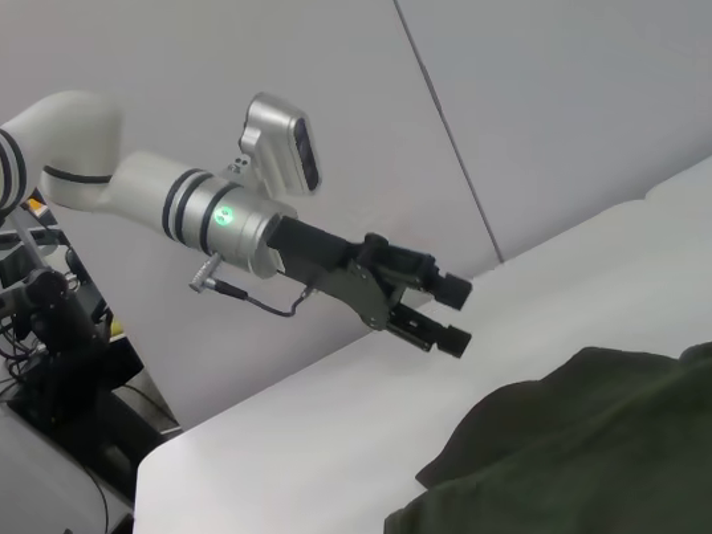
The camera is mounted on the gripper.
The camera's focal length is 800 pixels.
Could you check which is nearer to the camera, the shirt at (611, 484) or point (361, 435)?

The shirt at (611, 484) sits closer.

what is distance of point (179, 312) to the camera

I'd estimate 834 millimetres.

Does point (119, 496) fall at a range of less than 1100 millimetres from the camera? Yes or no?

No.

